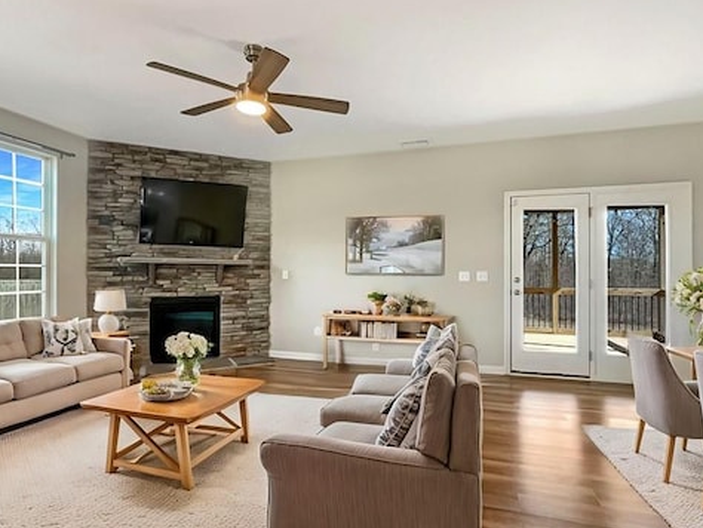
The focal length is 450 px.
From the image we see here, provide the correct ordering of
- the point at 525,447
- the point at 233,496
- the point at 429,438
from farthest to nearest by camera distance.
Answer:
the point at 525,447
the point at 233,496
the point at 429,438

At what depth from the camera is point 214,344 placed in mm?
6059

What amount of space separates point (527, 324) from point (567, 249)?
996 mm

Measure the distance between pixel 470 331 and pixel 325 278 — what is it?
2.09 metres

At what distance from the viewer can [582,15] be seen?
2.71 m

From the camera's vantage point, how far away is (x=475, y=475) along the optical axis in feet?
5.24

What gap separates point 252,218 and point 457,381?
508cm

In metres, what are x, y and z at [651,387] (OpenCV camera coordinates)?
(1.86, 0.77, 2.78)

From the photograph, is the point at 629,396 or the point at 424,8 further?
the point at 629,396

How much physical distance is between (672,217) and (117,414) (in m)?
5.63

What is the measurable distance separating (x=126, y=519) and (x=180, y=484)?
0.41 meters

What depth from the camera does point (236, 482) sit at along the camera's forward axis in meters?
2.66

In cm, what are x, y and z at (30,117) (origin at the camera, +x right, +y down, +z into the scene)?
(-337, -153, 463)

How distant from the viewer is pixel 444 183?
579 centimetres

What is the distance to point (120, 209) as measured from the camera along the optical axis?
5.50 metres

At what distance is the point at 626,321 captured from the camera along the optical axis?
5119 millimetres

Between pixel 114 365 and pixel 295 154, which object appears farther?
pixel 295 154

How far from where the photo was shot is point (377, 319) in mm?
5716

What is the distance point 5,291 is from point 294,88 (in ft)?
11.9

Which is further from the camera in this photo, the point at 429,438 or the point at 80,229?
the point at 80,229

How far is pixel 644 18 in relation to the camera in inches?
108

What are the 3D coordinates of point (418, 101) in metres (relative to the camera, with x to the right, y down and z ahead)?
(0.62, -1.50, 4.13)

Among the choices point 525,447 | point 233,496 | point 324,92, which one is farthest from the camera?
point 324,92
